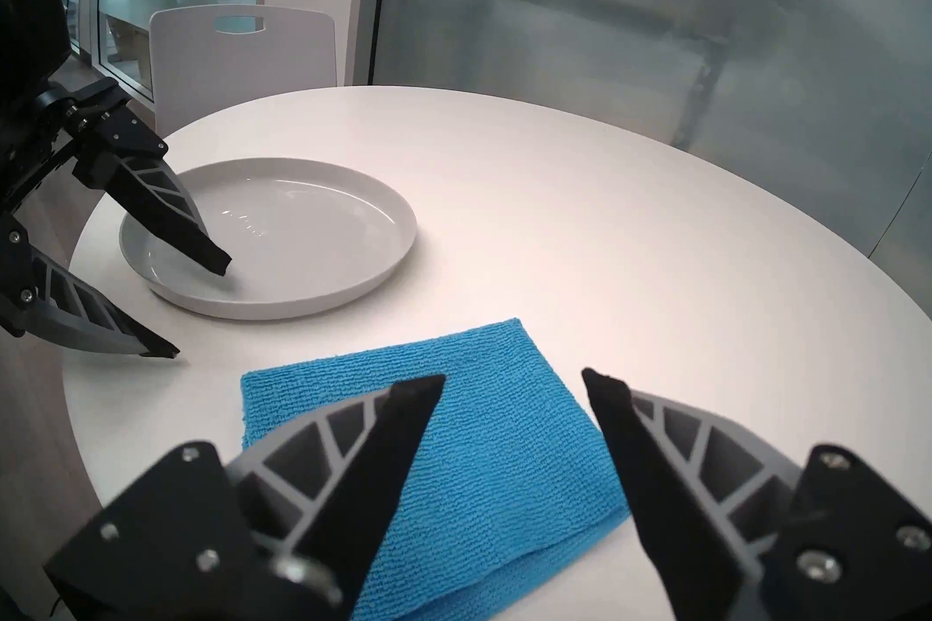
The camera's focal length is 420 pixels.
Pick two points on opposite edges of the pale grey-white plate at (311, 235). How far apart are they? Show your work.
Real size ≈ 18.3 cm
Edges: (119, 238), (414, 238)
Size in pixels = 414 - 119 = 295 px
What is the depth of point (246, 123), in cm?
42.8
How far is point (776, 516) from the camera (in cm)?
6.4
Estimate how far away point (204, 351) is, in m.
0.192
